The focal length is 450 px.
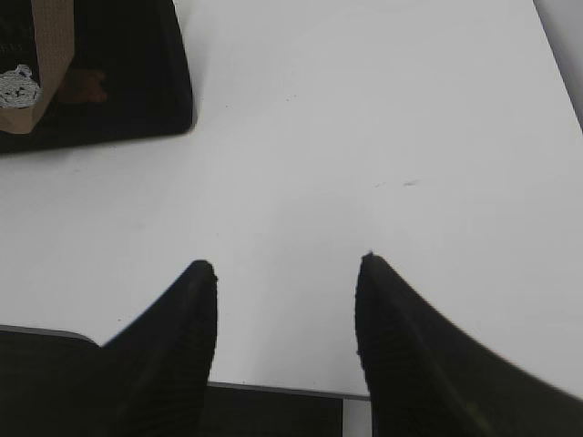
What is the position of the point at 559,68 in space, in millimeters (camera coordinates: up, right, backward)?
(153, 305, -516)

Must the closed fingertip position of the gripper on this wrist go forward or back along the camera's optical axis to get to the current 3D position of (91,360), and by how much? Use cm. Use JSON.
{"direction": "back", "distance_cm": 4.8}

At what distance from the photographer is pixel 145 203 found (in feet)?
1.250

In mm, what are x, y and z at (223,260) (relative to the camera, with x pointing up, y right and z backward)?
(-47, -55, -354)

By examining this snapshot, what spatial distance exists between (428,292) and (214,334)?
0.261 m

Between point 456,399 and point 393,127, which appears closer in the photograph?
point 456,399

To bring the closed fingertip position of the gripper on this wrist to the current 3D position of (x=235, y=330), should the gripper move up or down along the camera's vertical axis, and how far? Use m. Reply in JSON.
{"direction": "down", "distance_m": 0.068}

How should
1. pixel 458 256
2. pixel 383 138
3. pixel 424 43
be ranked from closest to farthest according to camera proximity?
pixel 458 256, pixel 383 138, pixel 424 43

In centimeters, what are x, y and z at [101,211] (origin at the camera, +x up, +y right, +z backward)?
(-0.8, -16.0, -37.5)

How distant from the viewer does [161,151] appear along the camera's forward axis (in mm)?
412

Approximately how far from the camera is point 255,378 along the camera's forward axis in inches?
12.10

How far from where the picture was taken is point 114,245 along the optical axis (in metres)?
0.359

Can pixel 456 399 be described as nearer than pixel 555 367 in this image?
Yes

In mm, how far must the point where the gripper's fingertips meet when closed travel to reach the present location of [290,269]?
232

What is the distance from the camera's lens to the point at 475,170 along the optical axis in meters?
0.410

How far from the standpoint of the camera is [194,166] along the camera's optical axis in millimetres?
404

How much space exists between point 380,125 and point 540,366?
242 mm

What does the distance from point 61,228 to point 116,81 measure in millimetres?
128

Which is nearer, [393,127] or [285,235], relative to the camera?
[285,235]

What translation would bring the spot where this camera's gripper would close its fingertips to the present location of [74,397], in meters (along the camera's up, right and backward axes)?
(-0.002, -0.030, 0.058)

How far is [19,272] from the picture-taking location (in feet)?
1.131

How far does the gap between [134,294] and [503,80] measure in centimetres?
41.8

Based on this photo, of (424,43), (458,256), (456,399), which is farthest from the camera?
(424,43)

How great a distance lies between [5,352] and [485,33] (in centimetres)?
55.3

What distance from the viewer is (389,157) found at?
41.6 cm

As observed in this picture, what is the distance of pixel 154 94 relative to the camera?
14.92 inches

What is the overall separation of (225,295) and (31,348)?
0.447ft
